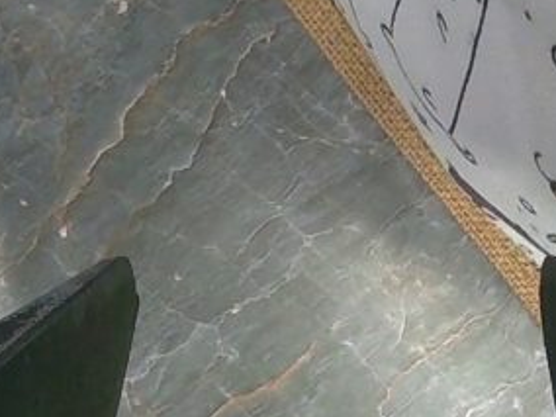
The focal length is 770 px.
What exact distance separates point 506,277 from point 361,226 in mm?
59

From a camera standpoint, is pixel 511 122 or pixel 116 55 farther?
pixel 116 55

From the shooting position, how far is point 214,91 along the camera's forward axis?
0.782ft

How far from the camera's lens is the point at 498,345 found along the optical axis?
10.99 inches

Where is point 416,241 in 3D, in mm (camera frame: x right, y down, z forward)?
(48, 11, 264)

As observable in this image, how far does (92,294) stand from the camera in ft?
0.416

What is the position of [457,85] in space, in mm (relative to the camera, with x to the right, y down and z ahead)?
(37, -25, 153)

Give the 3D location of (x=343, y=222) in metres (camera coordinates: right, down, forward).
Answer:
(0.022, 0.004, 0.256)

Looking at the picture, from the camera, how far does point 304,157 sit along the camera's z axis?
0.817ft

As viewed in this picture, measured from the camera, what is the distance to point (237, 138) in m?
0.242

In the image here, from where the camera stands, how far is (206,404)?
0.254 m

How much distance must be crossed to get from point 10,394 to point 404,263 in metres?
0.183

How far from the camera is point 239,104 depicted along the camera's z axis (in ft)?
0.790

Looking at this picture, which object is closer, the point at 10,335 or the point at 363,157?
the point at 10,335

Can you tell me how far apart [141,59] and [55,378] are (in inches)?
5.44

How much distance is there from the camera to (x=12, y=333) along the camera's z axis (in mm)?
107

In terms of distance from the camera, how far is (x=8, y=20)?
22.0cm

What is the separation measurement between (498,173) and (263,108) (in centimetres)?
10.1

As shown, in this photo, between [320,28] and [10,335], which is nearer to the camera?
[10,335]

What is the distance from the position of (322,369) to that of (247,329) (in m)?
0.030

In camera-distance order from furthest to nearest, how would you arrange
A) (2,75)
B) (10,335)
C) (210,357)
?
(210,357)
(2,75)
(10,335)

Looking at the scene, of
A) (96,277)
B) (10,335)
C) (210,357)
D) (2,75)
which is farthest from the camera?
(210,357)

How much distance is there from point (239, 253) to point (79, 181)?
0.178ft
